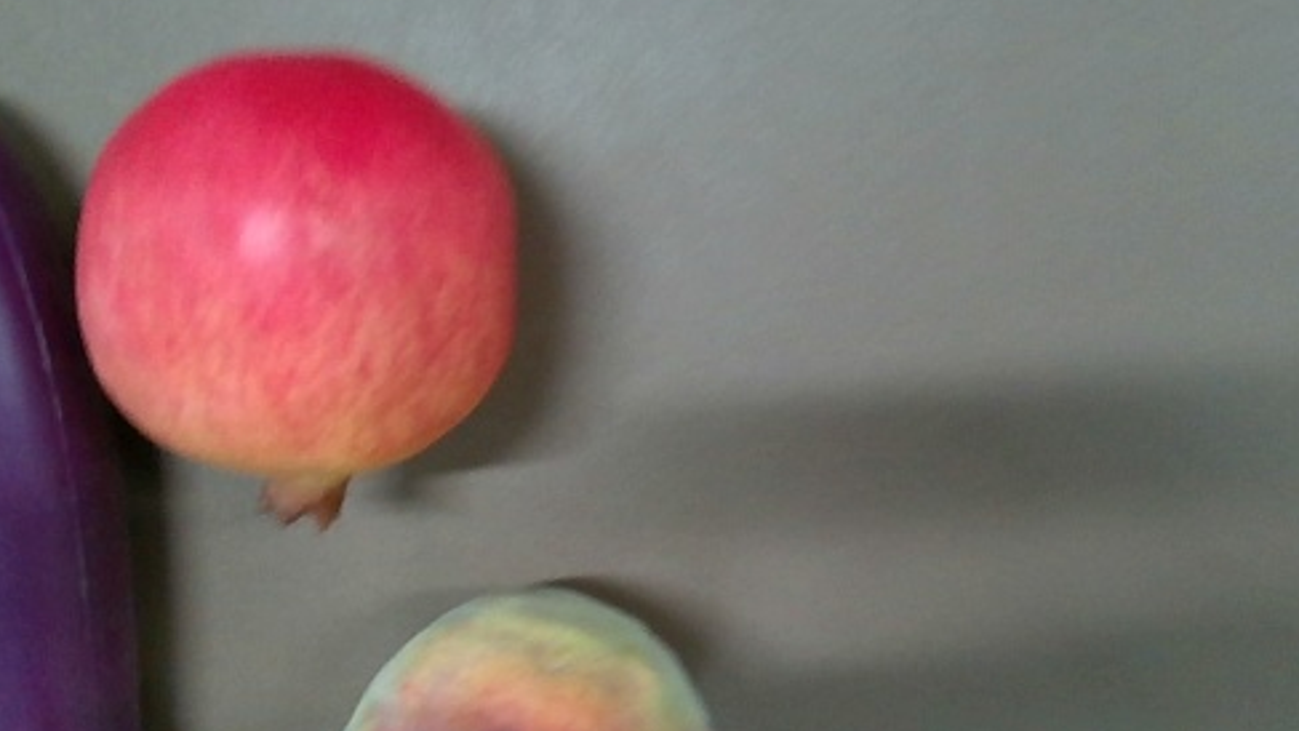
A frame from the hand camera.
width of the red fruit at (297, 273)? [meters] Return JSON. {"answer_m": 0.072}
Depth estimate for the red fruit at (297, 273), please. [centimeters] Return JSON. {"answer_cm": 15.6}
